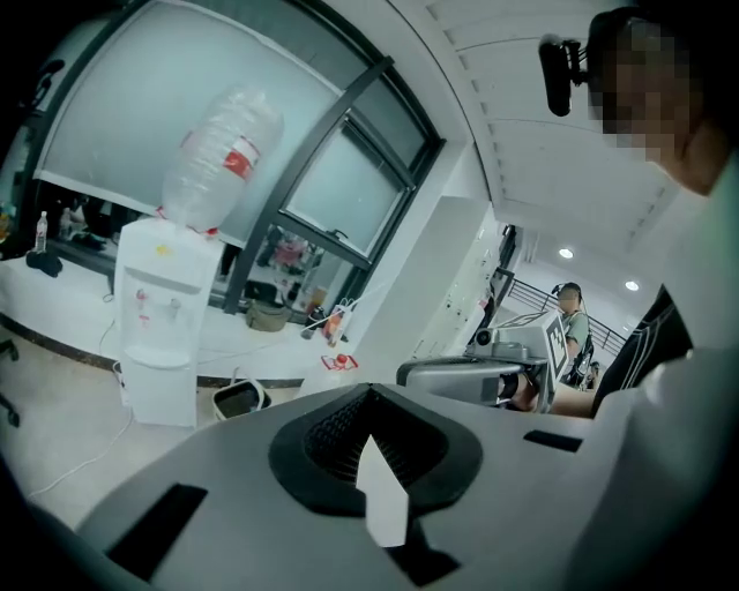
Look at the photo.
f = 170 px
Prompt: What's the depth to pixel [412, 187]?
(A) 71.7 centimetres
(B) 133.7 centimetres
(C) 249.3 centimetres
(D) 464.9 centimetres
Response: B

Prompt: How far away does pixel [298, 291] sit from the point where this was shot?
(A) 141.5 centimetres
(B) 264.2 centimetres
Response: A

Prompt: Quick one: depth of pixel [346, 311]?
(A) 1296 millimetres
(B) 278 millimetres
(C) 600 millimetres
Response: A

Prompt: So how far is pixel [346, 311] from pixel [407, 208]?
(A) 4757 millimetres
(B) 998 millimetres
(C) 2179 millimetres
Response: B

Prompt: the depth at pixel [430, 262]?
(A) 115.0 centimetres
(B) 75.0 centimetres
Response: A

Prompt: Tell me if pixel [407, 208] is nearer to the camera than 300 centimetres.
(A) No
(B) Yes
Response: B

